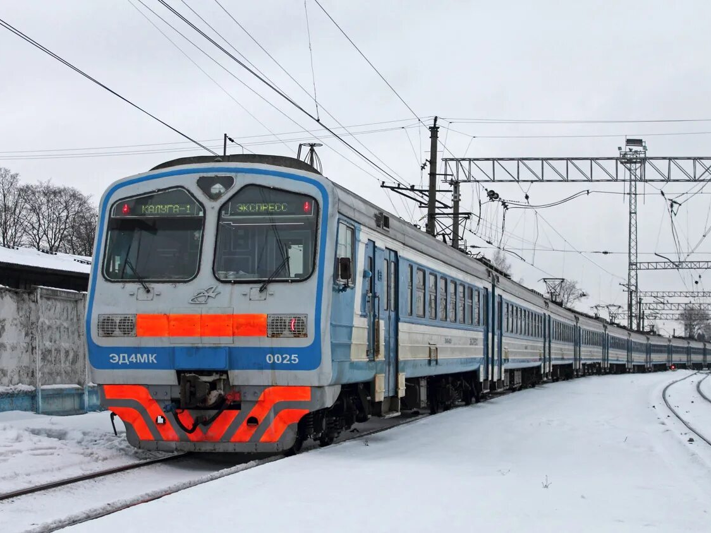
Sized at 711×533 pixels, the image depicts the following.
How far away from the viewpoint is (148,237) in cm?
1052

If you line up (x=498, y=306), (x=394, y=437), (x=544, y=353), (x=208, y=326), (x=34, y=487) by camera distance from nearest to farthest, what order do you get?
1. (x=34, y=487)
2. (x=208, y=326)
3. (x=394, y=437)
4. (x=498, y=306)
5. (x=544, y=353)

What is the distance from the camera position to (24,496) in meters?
7.85

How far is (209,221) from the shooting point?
33.9 ft

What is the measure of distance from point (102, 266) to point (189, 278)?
3.82ft

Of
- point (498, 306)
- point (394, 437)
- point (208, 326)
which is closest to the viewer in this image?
point (208, 326)

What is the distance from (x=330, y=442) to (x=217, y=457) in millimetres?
1486

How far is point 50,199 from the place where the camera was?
6342 cm

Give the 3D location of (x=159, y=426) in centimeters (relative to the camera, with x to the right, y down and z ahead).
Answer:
(-224, 184, 1007)

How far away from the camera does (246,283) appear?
395 inches

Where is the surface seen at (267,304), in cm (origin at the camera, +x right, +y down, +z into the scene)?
(-99, 43, 993)

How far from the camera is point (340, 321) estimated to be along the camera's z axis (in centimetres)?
1046

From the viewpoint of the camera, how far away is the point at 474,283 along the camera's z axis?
19.4m

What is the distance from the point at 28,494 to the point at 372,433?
21.5 feet

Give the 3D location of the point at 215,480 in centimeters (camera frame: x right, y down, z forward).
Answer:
(-129, 197, 807)

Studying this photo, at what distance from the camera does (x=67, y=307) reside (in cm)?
1475

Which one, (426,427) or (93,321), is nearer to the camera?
(93,321)

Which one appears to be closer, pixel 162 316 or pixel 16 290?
pixel 162 316

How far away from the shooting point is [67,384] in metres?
14.5

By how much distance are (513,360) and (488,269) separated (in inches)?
168

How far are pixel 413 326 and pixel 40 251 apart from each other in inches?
407

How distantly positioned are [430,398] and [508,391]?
11575 mm

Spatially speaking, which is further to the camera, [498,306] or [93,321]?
[498,306]
